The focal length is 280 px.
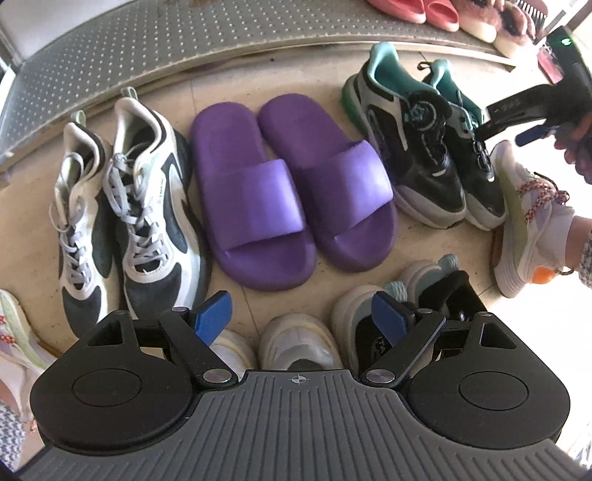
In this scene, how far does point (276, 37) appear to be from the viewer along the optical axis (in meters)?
0.341

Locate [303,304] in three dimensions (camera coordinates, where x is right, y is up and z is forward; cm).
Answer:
(0.2, -8.2, 30.7)

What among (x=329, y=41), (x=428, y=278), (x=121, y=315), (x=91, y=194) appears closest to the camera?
(x=121, y=315)

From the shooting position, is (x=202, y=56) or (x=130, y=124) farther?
(x=202, y=56)

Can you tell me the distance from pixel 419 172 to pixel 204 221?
258mm

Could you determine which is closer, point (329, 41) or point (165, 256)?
point (165, 256)

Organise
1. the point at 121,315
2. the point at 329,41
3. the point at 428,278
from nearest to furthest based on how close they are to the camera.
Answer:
1. the point at 121,315
2. the point at 428,278
3. the point at 329,41

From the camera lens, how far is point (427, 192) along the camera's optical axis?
31.6 centimetres

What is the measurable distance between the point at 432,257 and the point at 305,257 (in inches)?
7.04

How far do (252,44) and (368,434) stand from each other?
43.4 cm

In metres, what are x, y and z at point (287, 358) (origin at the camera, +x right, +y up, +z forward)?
(-0.012, -0.106, 0.217)

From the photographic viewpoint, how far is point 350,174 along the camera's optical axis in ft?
0.882

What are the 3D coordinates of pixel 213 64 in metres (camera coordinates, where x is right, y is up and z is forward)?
(-0.130, 0.243, 0.336)

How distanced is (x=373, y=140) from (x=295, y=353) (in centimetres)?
27.6

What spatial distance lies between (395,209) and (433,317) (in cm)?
25.5

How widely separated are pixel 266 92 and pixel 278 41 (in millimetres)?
85

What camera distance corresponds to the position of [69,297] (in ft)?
0.715

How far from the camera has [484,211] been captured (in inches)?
13.12

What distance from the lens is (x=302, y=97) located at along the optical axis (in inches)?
13.93

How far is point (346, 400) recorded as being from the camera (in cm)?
5.3

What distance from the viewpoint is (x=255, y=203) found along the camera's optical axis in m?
0.255

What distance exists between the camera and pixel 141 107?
0.232m
